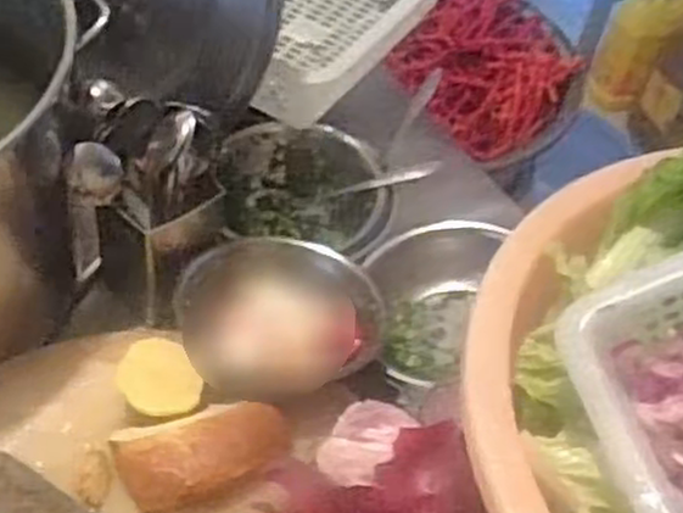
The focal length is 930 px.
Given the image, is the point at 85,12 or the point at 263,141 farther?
the point at 263,141

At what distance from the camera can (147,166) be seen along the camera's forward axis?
657 mm

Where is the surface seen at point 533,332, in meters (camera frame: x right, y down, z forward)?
(0.107, 0.044, 0.546)

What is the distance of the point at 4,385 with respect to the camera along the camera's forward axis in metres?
0.619

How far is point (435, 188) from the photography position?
796 millimetres

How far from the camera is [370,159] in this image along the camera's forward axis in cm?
78.2

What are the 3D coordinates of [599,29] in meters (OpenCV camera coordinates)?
(0.523, -0.464, 2.077)

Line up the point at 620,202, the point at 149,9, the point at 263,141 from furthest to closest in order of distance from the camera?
the point at 263,141 > the point at 149,9 > the point at 620,202

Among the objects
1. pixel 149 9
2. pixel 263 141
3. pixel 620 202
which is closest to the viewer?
pixel 620 202

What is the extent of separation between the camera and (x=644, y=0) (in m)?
2.002

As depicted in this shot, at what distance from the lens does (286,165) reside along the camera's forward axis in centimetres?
80.4

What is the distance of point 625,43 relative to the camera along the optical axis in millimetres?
2029

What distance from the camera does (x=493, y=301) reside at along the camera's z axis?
0.525m

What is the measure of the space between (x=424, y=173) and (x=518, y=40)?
57.3 centimetres

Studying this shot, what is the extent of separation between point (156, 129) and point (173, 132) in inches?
0.48

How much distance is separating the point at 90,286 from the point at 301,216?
0.185 m

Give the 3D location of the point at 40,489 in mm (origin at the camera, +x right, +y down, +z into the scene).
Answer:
(-191, 148, 560)

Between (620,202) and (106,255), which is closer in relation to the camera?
(620,202)

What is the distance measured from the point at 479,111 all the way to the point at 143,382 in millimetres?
741

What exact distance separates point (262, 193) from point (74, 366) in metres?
0.239

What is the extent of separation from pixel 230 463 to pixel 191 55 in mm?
293

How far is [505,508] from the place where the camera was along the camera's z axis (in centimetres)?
45.2

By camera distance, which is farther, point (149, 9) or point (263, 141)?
point (263, 141)
